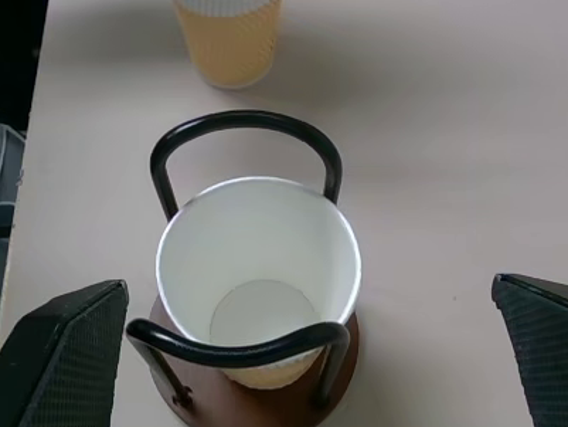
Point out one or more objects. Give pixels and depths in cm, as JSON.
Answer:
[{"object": "holder", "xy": [231, 420], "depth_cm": 24.9}]

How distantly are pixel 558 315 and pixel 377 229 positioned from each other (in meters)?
0.220

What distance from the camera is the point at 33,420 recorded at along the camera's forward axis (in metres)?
0.061

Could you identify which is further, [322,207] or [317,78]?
[317,78]

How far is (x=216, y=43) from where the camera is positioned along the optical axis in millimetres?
323

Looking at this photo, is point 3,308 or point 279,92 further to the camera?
point 279,92

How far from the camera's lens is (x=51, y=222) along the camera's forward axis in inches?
12.00

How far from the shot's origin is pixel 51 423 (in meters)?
0.066

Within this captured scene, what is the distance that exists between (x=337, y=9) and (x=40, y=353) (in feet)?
1.183

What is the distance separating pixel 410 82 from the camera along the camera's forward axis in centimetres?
35.7

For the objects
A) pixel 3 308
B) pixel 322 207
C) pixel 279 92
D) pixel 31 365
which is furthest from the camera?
pixel 279 92

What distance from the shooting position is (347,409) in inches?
10.27

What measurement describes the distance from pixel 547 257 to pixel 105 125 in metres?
0.261

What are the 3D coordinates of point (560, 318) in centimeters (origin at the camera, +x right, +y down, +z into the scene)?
(4.1, 1.6, 8.5)

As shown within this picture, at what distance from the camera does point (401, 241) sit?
0.989ft

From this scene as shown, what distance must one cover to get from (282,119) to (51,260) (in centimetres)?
16.8

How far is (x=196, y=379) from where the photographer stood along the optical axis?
25.8 centimetres

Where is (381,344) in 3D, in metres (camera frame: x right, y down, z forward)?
(0.047, 0.063, 0.275)
